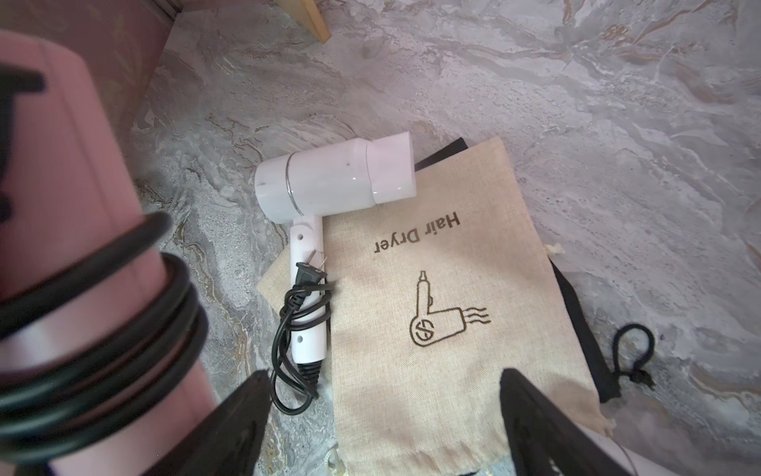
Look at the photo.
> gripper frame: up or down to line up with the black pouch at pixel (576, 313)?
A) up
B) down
B
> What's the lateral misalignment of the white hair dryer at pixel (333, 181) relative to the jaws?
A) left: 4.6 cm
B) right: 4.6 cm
A
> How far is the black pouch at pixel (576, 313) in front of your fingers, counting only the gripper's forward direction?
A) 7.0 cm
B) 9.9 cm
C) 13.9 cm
B
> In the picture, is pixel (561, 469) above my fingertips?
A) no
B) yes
A
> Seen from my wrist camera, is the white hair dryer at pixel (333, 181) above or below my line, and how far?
Up: 1.8 cm.
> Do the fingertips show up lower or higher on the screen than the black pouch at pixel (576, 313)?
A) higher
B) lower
B
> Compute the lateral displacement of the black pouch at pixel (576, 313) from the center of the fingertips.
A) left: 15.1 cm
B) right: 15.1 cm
B
